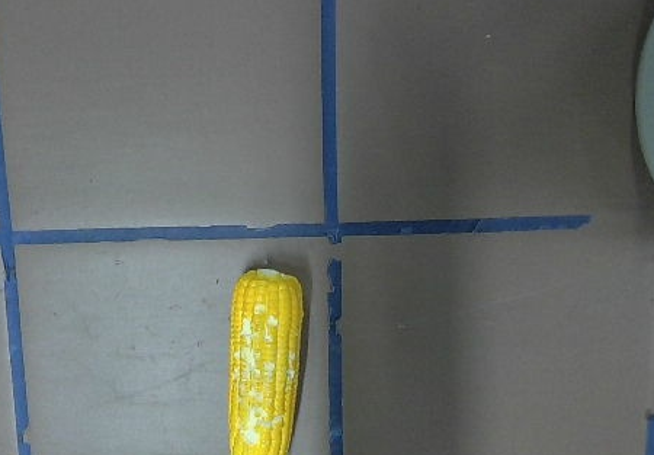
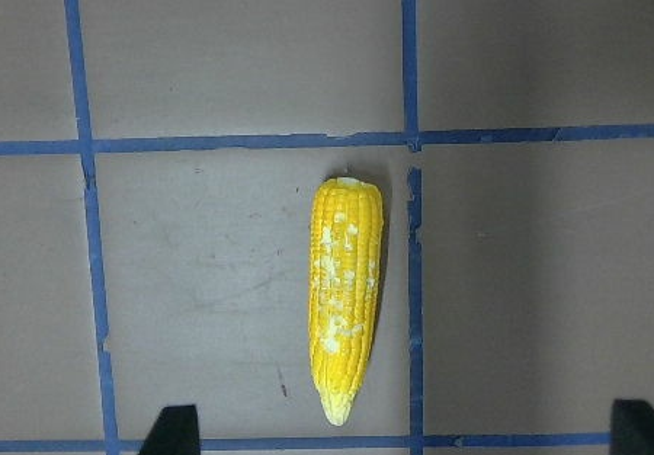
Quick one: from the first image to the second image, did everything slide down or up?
Up.

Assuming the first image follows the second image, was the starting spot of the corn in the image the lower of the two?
No.

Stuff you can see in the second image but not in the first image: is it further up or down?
Down.

